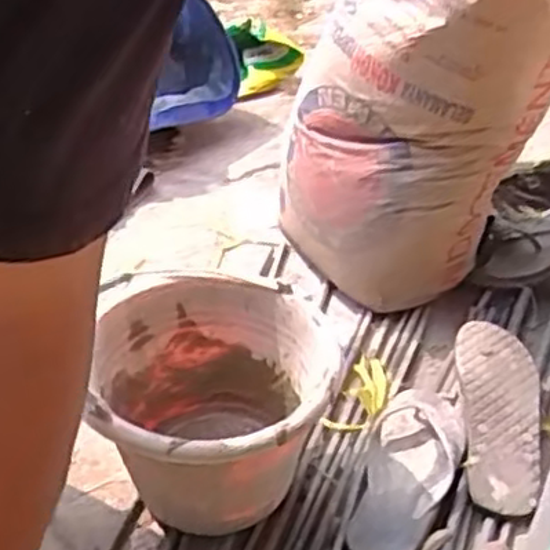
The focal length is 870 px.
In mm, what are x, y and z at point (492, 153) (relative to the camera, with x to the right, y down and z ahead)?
(275, -153, 1095)

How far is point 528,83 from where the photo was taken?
1.021 meters

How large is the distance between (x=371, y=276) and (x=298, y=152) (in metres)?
0.204

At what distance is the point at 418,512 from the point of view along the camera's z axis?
945 millimetres

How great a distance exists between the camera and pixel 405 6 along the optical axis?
1021 millimetres

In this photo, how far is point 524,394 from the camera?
103.9 cm

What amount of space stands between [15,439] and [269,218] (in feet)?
3.857

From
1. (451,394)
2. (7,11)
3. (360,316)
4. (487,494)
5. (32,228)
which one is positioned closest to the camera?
(7,11)

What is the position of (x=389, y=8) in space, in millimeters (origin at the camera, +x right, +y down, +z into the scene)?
(138, -320, 1039)

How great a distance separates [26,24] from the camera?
0.240 meters

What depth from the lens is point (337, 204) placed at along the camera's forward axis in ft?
3.833

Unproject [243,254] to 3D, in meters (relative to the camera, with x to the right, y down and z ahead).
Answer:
(-0.049, -0.032, 1.343)

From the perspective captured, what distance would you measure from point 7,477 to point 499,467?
0.759 meters

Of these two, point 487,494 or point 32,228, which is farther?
point 487,494

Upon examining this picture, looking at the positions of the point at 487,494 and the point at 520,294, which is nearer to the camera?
the point at 487,494

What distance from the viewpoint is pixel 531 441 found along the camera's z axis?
99.9 centimetres

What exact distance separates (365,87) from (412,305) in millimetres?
334

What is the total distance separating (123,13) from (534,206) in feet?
3.753

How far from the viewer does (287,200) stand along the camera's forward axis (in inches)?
50.83

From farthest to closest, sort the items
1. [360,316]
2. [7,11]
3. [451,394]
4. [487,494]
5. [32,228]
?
[360,316] → [451,394] → [487,494] → [32,228] → [7,11]

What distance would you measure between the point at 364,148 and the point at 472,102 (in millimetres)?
162

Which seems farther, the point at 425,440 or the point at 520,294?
the point at 520,294

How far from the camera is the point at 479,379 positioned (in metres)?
1.043
